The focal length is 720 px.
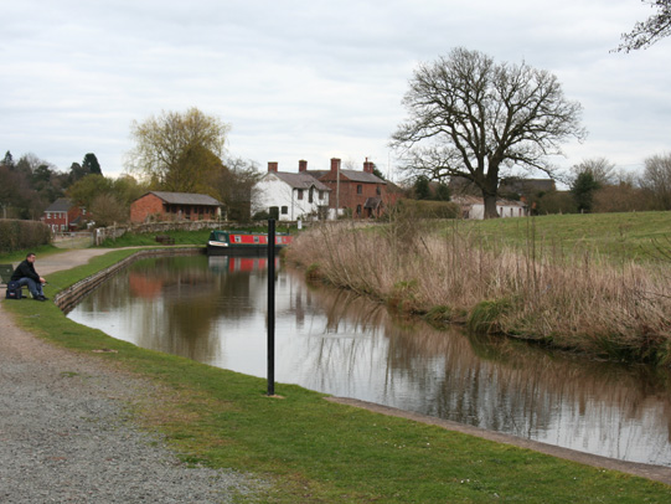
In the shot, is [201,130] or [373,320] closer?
[373,320]

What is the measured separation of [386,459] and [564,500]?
145 cm

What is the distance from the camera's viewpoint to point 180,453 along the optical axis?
5716 mm

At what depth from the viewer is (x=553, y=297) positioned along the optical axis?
1491 cm

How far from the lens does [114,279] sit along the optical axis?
29.8m

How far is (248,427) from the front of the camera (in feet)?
22.1

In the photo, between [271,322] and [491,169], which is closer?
[271,322]

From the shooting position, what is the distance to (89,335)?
12963 millimetres

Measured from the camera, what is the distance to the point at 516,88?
40403 millimetres

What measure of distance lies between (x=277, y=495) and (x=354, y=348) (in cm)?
996

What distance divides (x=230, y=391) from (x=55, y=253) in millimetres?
33271

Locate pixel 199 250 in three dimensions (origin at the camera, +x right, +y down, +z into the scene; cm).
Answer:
(-1075, -15, 5731)

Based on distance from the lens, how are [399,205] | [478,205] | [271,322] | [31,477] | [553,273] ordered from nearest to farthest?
1. [31,477]
2. [271,322]
3. [553,273]
4. [399,205]
5. [478,205]

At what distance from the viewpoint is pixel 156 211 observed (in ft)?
226

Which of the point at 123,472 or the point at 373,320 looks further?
the point at 373,320

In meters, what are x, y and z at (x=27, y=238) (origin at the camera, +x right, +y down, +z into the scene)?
(-15.68, -0.66, 37.23)

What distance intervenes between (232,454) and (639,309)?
9.35 m

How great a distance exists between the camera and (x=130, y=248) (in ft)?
163

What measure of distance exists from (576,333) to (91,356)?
29.2ft

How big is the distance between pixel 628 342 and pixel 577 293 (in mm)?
1534

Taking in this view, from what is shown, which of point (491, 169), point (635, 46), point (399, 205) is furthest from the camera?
point (491, 169)

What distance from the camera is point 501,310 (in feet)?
53.4

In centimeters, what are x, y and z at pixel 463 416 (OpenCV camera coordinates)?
(166, 214, 942)
